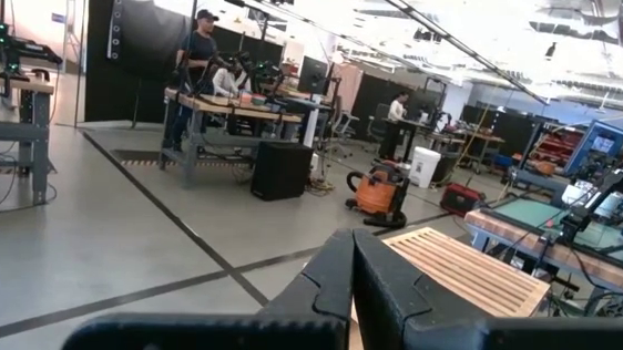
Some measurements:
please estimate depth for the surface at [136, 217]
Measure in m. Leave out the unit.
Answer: 2.820
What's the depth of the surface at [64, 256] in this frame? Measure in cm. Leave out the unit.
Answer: 212.7
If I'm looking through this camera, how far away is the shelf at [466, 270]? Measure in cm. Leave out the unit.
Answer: 61.9
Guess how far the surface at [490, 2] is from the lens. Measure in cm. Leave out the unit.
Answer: 460.8
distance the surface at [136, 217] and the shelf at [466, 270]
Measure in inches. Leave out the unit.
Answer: 108.0
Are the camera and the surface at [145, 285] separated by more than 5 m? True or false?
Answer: False
